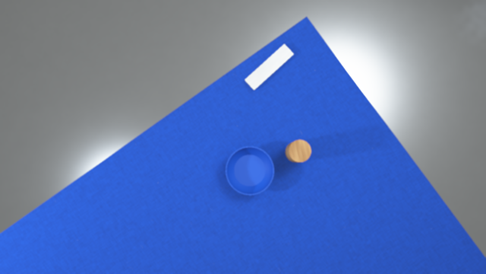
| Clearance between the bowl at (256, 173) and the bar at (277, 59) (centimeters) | 11.7 centimeters |
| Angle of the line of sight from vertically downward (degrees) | 4° |
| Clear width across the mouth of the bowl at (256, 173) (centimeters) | 9.1 centimeters |
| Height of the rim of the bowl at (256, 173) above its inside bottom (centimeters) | 2.1 centimeters |
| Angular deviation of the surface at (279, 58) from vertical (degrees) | 89° |
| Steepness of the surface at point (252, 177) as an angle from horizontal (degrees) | 0° |
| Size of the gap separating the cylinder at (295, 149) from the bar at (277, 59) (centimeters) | 13.0 centimeters |
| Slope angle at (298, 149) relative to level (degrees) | 0° |
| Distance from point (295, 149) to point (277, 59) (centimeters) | 19.5 centimeters |
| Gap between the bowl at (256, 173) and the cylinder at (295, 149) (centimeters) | 3.2 centimeters |
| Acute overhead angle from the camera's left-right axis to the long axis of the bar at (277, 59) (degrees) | 42° |
